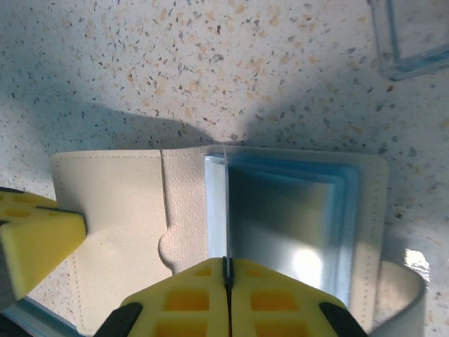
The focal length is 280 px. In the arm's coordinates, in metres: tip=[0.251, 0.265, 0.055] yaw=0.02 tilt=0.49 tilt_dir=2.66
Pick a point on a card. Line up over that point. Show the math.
Card: pixel (225, 210)
Where the gripper would land: (259, 235)
Error right in the picture ≈ -0.016 m
Error up in the picture ≈ 0.009 m
Picture right, in the arm's axes = (cos(yaw), sin(yaw)) = (cos(0.02), sin(0.02)) = (1.000, 0.020)
Picture up, in the arm's axes = (-sin(yaw), cos(yaw)) = (-0.020, 1.000)
Move = error right × picture right + error up × picture up = -0.016 × (1.000, 0.020) + 0.009 × (-0.020, 1.000) = (-0.016, 0.009) m
New position = tip + move = (0.251, 0.265) + (-0.016, 0.009) = (0.235, 0.274) m
Length of the move = √((-0.016)² + 0.009²) = 0.018 m
Lined up to begin with (within 0.02 m)? 0.018 < 0.02, so yes
